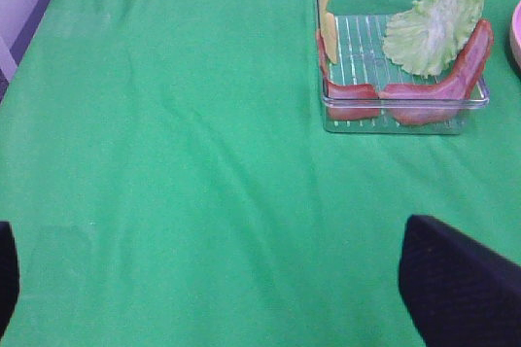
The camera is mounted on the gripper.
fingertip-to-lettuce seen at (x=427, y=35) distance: 44 cm
